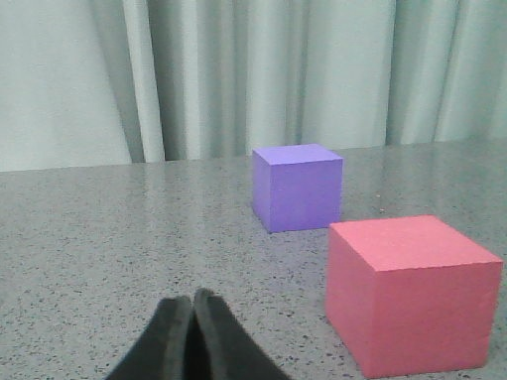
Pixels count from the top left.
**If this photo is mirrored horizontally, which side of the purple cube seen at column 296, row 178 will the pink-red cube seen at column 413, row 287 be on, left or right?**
left

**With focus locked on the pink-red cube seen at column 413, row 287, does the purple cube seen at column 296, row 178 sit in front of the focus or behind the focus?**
behind the focus

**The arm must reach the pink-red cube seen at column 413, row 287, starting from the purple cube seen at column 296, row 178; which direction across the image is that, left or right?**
right

